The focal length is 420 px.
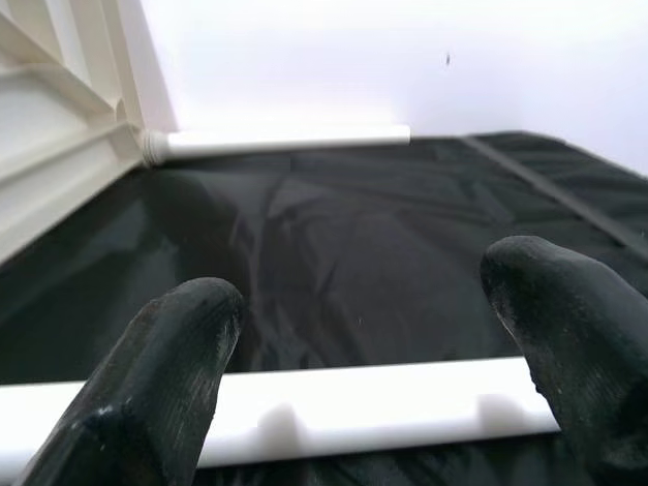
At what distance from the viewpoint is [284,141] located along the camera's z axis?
0.59 m

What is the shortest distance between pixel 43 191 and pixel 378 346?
349mm

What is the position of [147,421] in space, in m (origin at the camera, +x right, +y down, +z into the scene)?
(-0.026, 0.026, 0.060)

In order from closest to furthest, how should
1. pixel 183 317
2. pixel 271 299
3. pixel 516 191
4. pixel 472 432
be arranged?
pixel 183 317, pixel 472 432, pixel 271 299, pixel 516 191

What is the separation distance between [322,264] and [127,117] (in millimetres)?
393

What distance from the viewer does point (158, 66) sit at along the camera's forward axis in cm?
55.0

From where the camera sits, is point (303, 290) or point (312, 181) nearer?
point (303, 290)

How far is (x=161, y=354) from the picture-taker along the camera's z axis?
6.7 cm

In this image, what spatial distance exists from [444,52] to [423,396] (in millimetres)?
529

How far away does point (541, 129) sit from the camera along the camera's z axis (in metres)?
0.59

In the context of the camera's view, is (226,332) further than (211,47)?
No

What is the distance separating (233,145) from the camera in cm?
58.8

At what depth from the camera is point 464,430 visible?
163 mm

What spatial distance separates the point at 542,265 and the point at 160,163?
1.907 ft

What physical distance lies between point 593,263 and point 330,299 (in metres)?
0.20

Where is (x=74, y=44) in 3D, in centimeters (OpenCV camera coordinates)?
(-27.8, -22.1, 46.3)

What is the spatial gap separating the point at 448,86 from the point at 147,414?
1.989ft

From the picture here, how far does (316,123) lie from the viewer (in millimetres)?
588

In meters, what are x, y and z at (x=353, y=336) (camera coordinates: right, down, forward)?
(0.016, 0.051, 0.228)

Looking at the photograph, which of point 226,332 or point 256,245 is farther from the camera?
point 256,245

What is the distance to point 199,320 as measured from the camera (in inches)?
3.07

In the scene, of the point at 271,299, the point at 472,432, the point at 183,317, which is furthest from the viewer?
the point at 271,299

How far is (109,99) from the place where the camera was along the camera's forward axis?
513 mm
